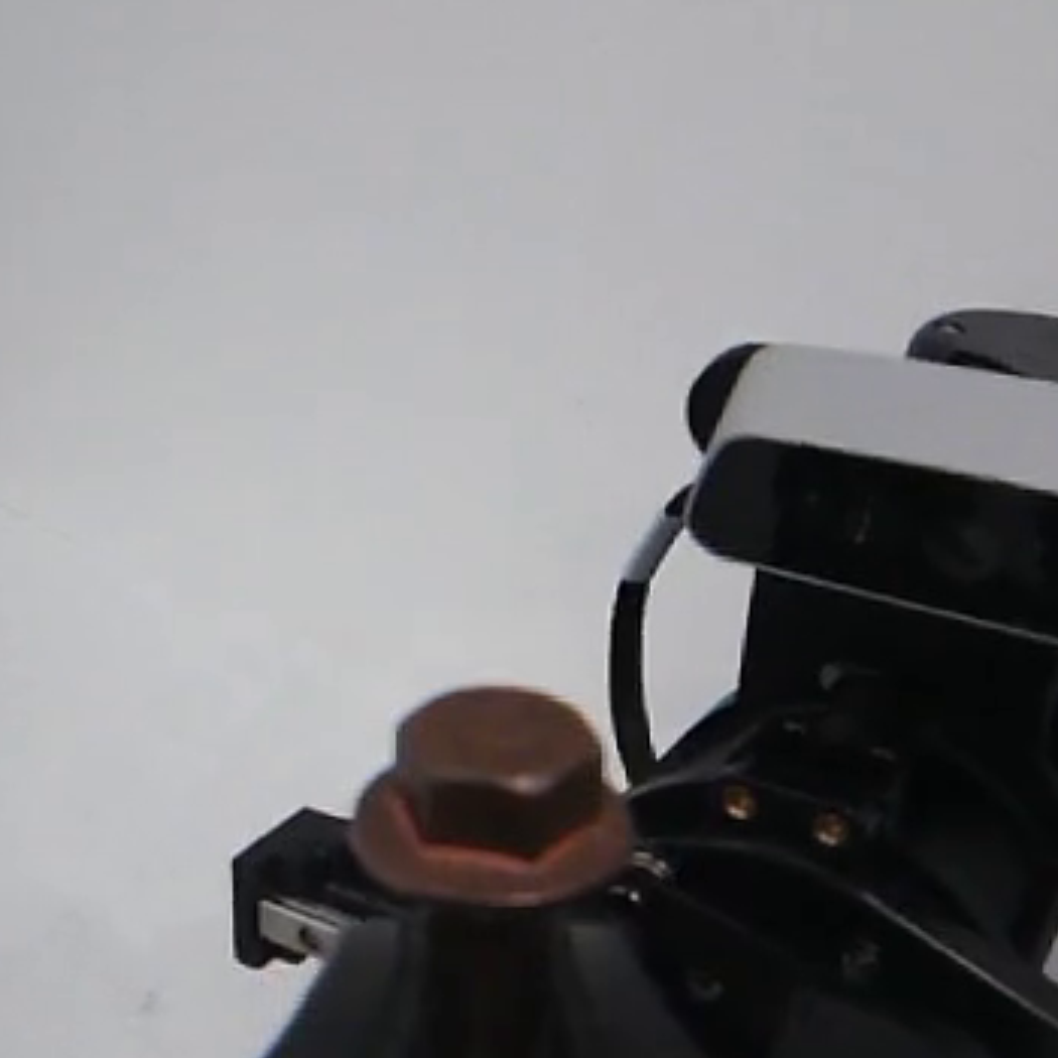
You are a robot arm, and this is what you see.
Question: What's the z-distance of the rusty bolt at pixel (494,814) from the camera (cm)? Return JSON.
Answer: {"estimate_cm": 9.8}

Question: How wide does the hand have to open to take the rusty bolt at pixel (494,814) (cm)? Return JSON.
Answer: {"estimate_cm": 1.8}

